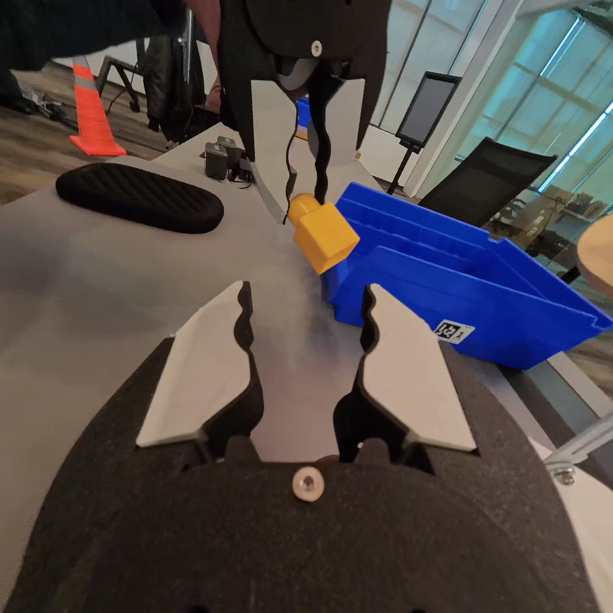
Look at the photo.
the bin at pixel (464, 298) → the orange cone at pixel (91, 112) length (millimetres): 2817
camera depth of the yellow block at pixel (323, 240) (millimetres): 186
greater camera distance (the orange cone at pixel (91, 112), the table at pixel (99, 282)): orange cone
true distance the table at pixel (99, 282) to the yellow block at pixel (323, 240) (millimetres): 203
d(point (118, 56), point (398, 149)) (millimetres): 4180
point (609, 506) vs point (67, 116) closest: point (609, 506)
